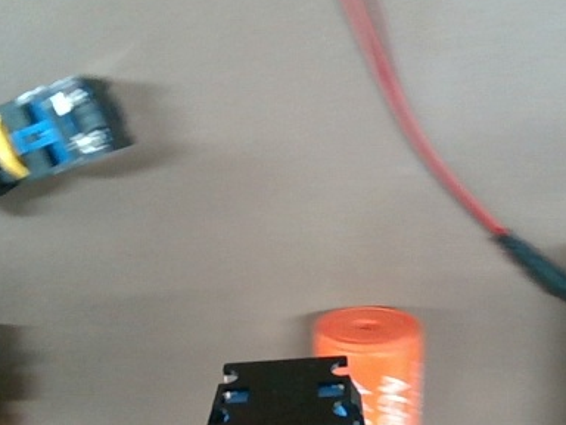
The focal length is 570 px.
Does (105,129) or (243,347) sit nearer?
(105,129)

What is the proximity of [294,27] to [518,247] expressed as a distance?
14.0 cm

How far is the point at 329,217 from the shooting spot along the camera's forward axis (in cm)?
26.0

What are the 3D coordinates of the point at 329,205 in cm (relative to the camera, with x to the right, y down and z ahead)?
(2.1, -0.3, 25.9)

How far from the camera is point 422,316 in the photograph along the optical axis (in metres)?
0.269

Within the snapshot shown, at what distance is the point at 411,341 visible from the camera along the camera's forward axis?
234mm

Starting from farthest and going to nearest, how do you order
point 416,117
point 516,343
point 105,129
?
point 516,343 > point 416,117 > point 105,129

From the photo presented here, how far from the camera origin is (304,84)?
248mm

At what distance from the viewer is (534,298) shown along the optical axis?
0.266 meters

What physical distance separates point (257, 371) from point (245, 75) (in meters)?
0.141

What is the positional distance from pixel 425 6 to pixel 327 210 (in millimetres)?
94

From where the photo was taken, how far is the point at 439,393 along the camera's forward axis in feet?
0.910

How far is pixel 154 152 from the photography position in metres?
0.255

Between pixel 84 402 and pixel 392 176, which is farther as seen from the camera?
pixel 84 402

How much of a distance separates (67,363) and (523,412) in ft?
0.757

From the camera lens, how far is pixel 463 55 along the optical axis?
24.3cm

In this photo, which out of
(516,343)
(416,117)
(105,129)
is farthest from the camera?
(516,343)

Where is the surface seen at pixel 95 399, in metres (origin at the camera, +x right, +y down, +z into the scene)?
(-0.092, 0.092, 0.281)

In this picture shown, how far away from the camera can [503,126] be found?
9.81 inches

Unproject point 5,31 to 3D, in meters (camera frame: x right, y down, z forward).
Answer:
(-0.111, -0.072, 0.247)

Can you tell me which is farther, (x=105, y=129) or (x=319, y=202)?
(x=319, y=202)

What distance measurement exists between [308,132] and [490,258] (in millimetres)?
103

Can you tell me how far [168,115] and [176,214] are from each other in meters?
0.043
